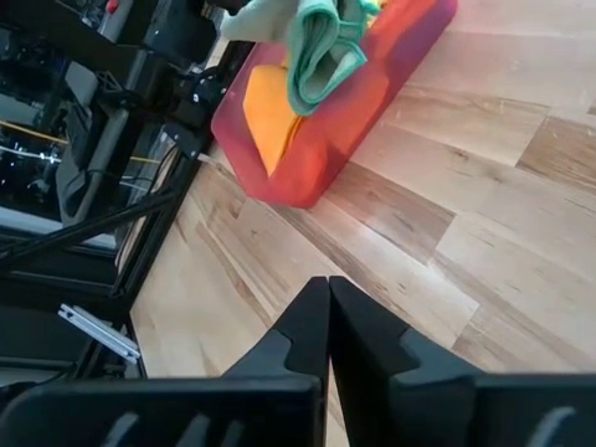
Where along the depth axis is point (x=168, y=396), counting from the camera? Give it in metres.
0.034
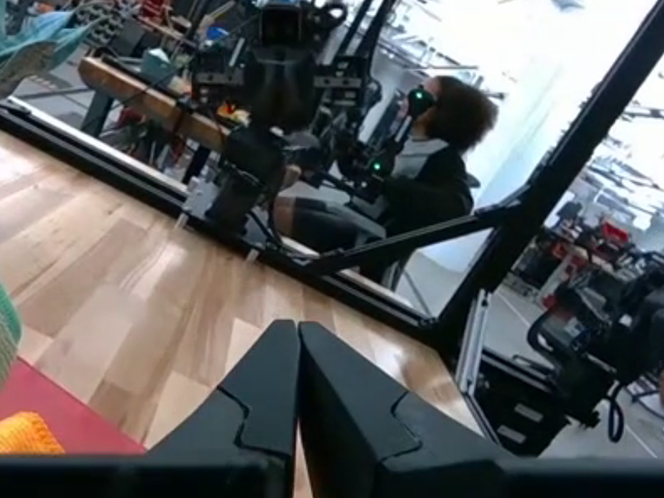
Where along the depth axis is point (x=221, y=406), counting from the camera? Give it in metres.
0.067
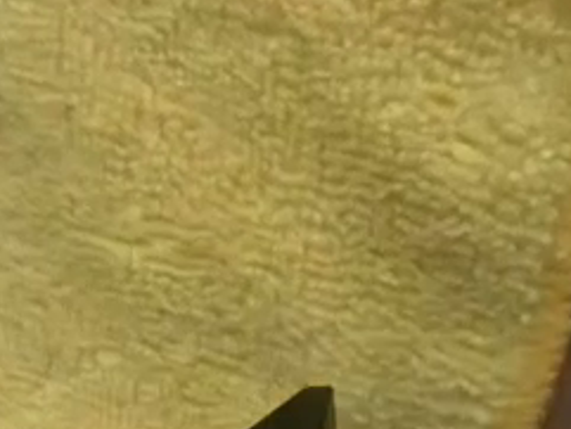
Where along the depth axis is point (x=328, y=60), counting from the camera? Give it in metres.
0.104
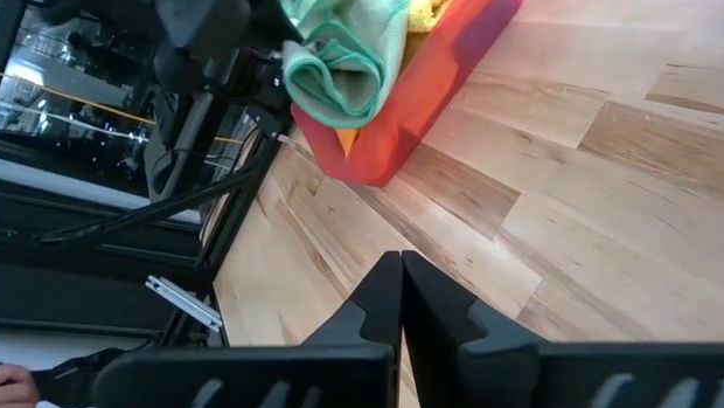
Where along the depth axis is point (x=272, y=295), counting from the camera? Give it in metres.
0.525
